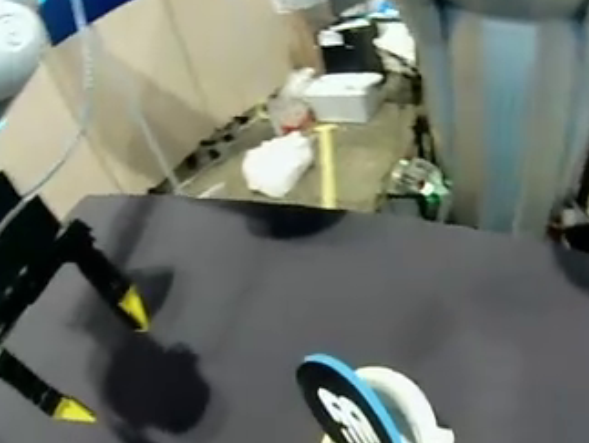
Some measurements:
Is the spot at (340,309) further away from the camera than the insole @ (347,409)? Yes.
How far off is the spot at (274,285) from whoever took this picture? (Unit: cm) About 44.3 centimeters.
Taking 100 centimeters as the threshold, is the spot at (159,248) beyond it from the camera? No.
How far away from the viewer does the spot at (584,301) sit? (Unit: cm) About 30.2 centimeters.
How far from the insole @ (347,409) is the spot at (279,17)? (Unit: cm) About 308.2 centimeters.
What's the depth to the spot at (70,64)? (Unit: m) About 1.648 meters.
